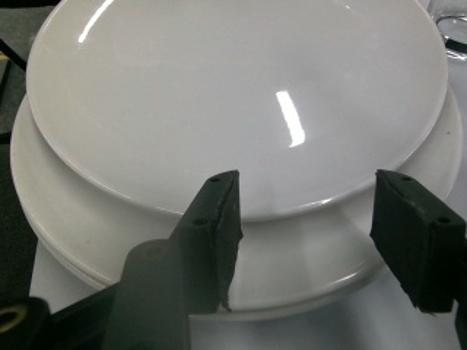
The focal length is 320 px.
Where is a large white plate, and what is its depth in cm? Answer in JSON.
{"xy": [285, 91], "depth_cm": 16.0}
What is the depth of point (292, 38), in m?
0.177
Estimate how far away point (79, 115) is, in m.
0.126
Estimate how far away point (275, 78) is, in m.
0.164
